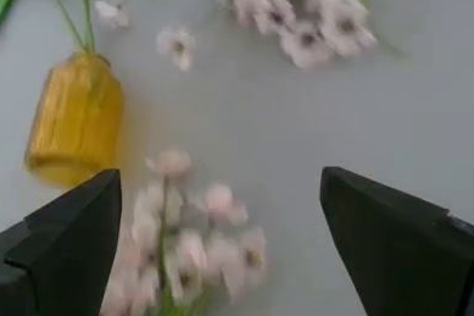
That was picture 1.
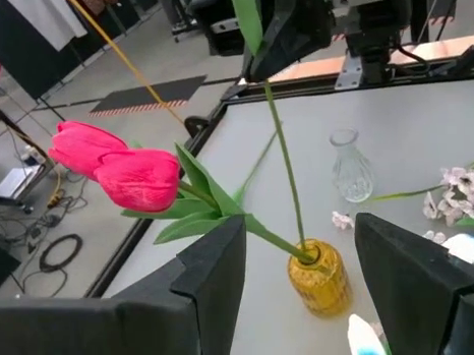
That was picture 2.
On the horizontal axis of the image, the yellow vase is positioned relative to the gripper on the right.
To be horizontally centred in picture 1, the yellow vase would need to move right.
